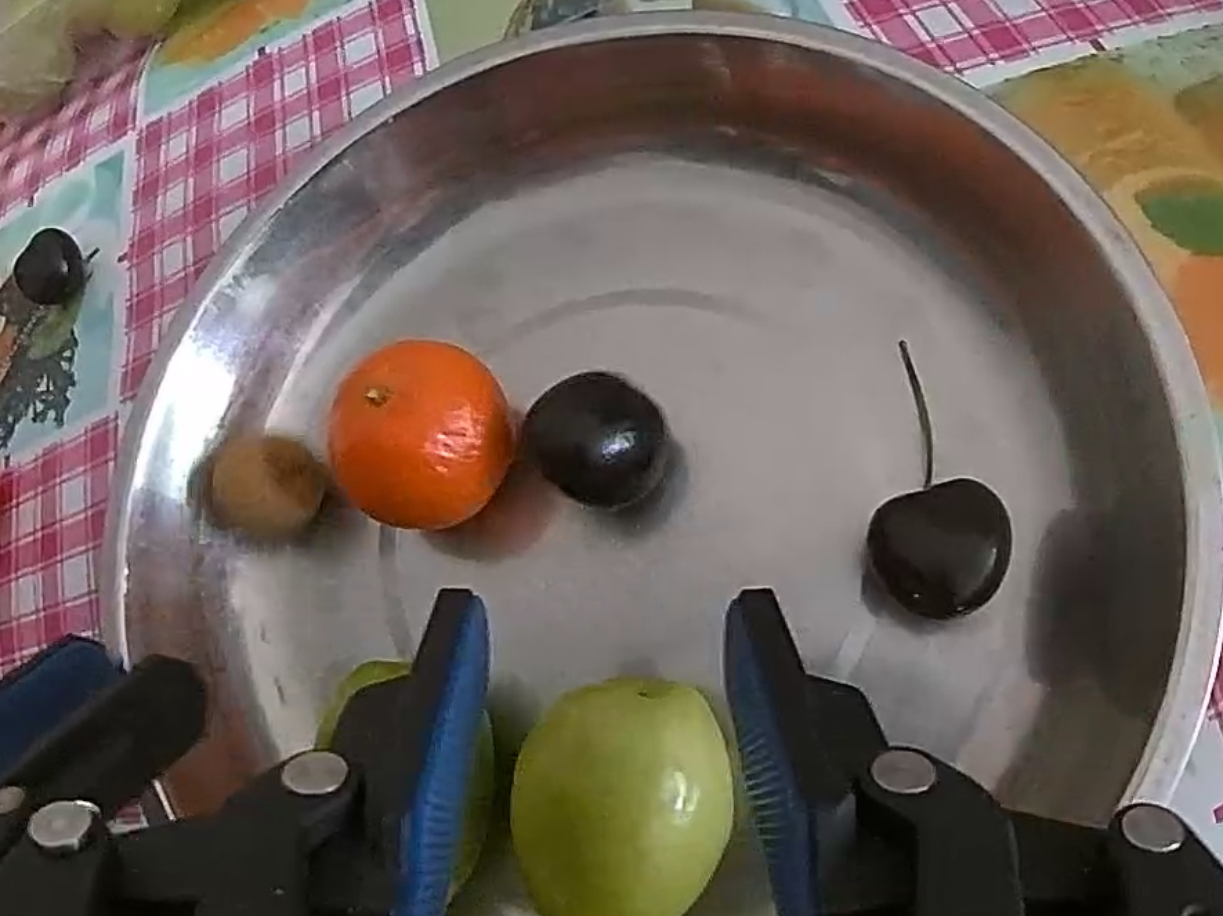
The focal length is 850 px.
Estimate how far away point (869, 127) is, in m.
0.18
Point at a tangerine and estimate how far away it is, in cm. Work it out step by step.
Position in the image: (422, 441)
Edges: (421, 340), (421, 529)
Apparent span = 529 - 340 = 189 px
Actual span: about 3.9 cm
Distance = focal length * actual span / apparent span = 850 * 3.9 / 189 = 17.5 cm
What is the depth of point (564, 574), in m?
0.18
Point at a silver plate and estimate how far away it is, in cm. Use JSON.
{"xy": [722, 210], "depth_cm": 20.0}
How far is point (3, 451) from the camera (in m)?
0.25
